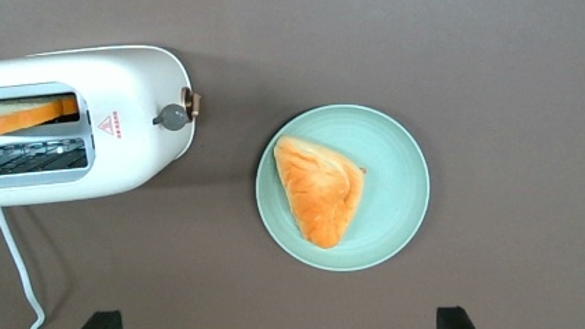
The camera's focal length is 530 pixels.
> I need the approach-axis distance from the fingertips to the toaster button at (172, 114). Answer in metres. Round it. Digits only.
0.33
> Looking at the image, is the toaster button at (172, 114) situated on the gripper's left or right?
left
